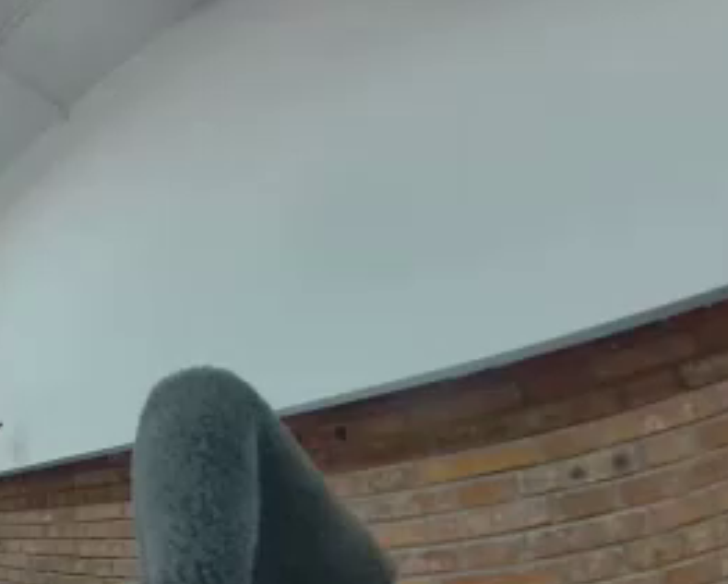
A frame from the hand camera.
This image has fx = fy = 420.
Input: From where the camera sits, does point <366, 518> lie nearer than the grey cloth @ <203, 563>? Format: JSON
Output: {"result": false}
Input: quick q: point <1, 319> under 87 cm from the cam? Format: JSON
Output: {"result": false}
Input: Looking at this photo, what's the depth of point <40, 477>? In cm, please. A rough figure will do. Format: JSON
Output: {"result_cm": 109}
